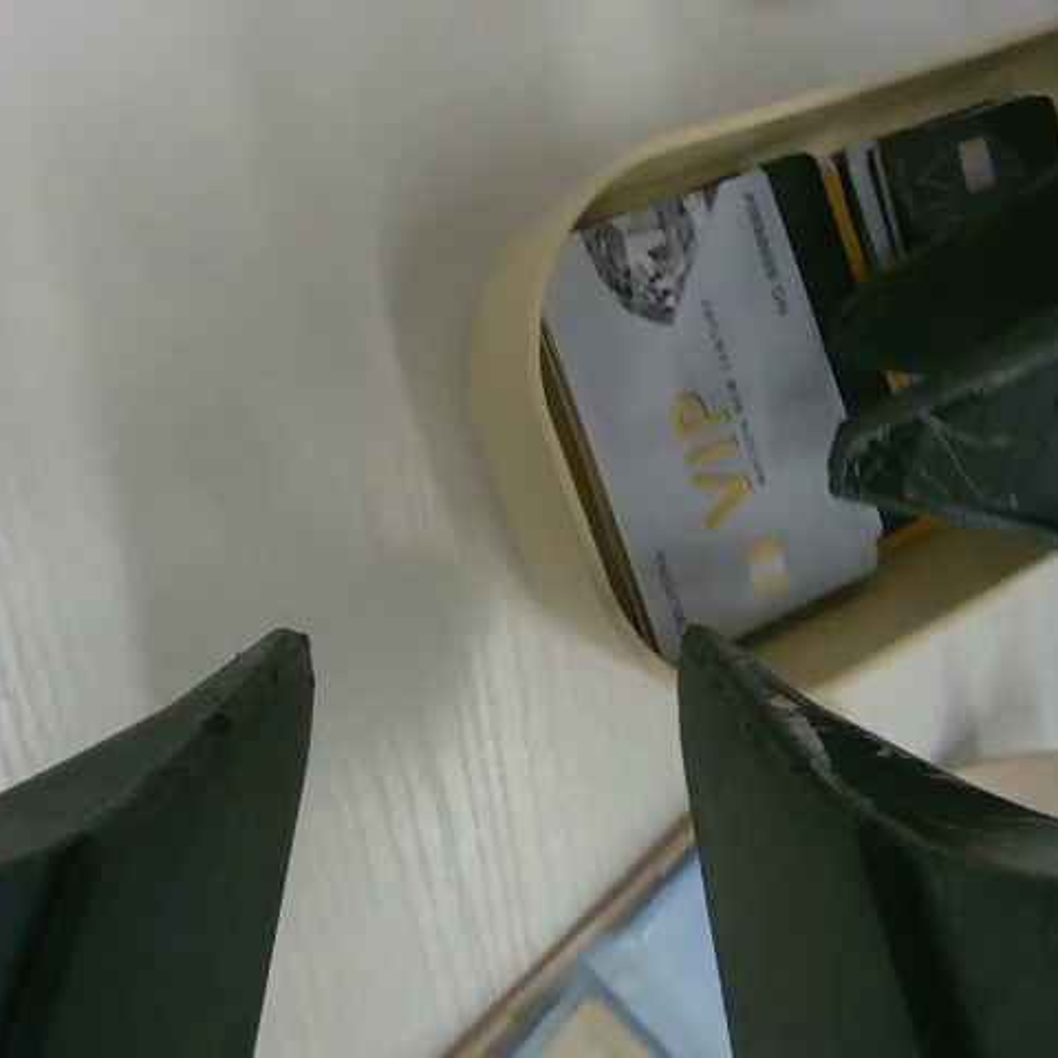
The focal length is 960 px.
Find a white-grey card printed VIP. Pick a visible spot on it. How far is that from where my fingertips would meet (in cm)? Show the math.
Where the fingertips would meet: pixel (492, 651), depth ≈ 14.9 cm
White-grey card printed VIP: pixel (679, 314), depth ≈ 18.5 cm
Ahead = object depth - fingertip depth = 18.5 - 14.9 = 3.6 cm
Right of the fingertips ≈ 3.6 cm
Down from the fingertips ≈ -6.1 cm
Distance = sqrt(ahead^2 + right^2 + down^2) = sqrt(3.6^2 + 3.6^2 + (-6.1)^2) = 7.9 cm
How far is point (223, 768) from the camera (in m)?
0.098
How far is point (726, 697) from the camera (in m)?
0.114
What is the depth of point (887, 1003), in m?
0.067
